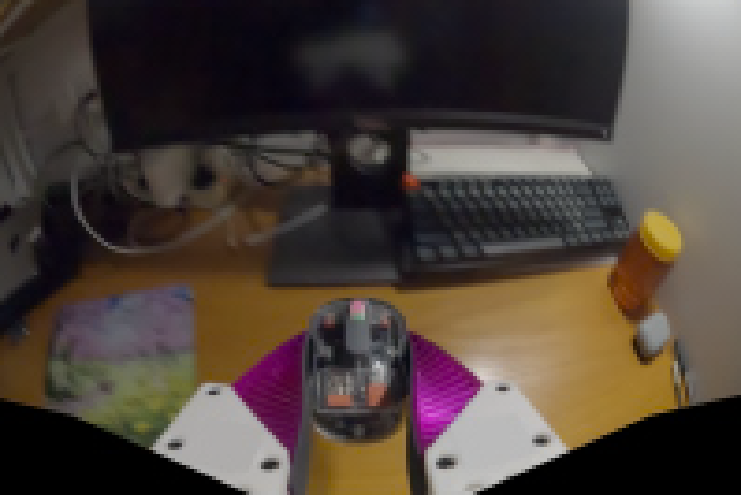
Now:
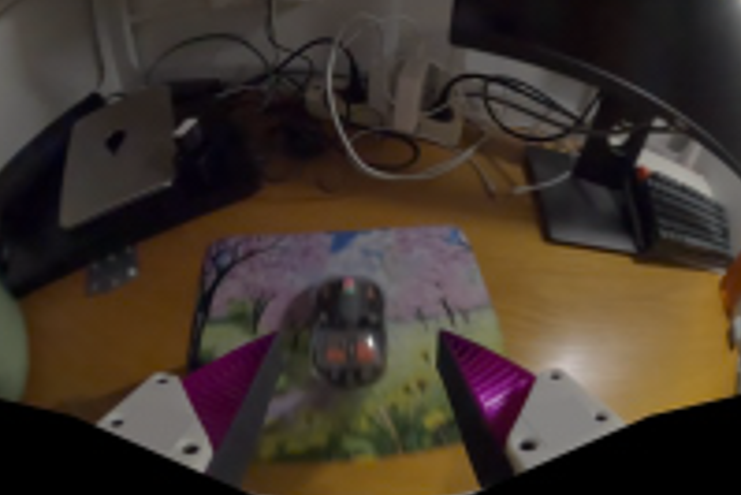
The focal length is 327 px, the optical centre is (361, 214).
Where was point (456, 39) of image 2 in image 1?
[115, 148]
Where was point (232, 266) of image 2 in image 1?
[64, 324]
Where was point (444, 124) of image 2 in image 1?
[202, 190]
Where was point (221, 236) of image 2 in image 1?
[62, 305]
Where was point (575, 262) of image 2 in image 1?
[296, 302]
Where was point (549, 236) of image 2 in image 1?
[269, 280]
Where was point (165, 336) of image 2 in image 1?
[38, 367]
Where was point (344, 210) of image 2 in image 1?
[121, 280]
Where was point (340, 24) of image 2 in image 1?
hidden
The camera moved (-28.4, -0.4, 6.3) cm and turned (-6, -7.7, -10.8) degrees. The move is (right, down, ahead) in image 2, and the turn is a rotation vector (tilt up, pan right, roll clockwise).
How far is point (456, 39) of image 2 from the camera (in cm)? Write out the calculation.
In image 1: (115, 148)
Lens distortion: too large to triangulate
Estimated depth ≈ 22.9 cm
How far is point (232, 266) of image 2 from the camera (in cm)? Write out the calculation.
In image 1: (64, 324)
Lens distortion: too large to triangulate
Estimated depth ≈ 29.3 cm
